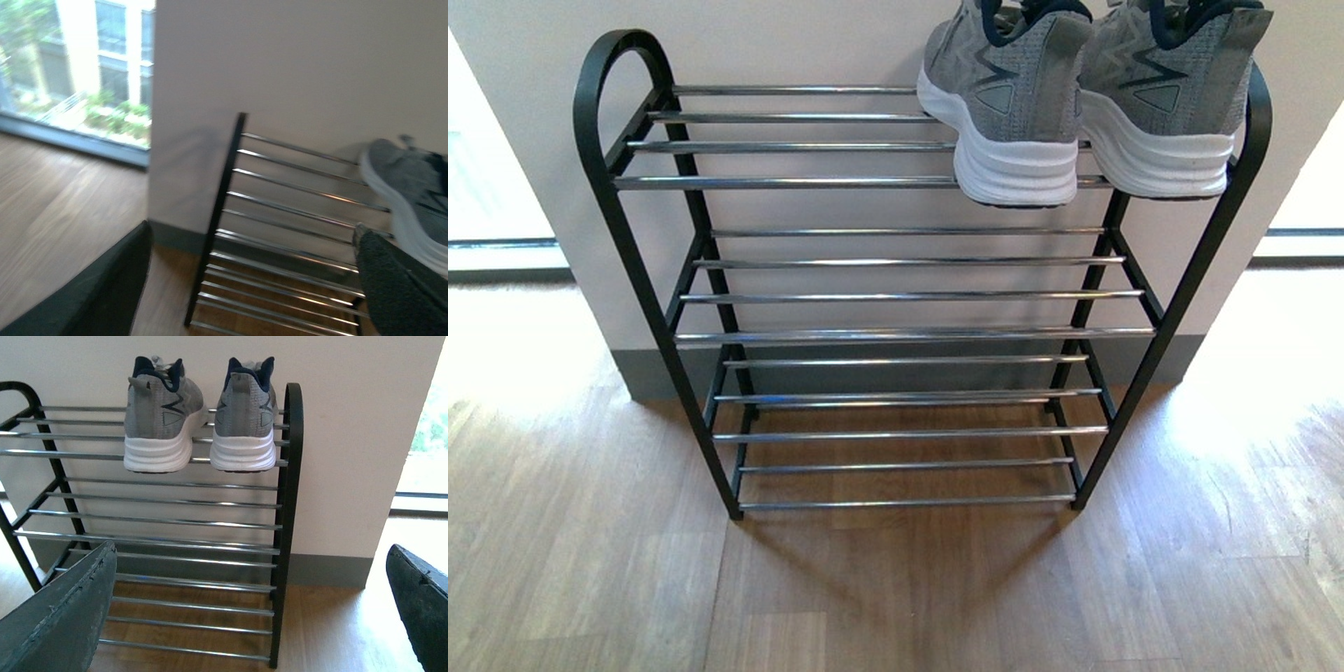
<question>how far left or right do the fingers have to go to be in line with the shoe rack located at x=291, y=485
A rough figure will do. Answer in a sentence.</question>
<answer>The side offset from the fingertips to the shoe rack located at x=291, y=485 works out to 81 mm right.</answer>
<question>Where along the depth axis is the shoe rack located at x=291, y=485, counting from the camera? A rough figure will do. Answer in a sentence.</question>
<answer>The camera is separated from the shoe rack located at x=291, y=485 by 442 mm.</answer>
